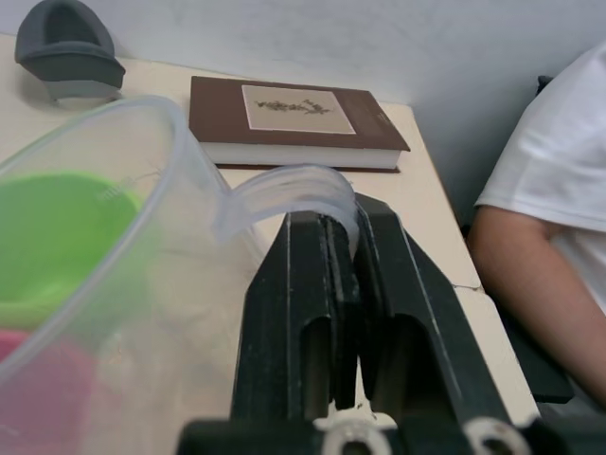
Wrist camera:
### Camera-to-point at column 595, row 271 range? Round it.
19 inches

### Quick one: depth of the point at column 295, row 21? Round it.
24 inches

### Is the point at column 532, row 157 less than 10 inches away from where the picture was taken? Return a boolean.
false

### Compute the depth difference, the point at column 338, row 26 minus the point at column 525, row 210. Round it.
5 inches

### what is distance of the point at column 284, row 118 to the camera
Round it.
19 inches

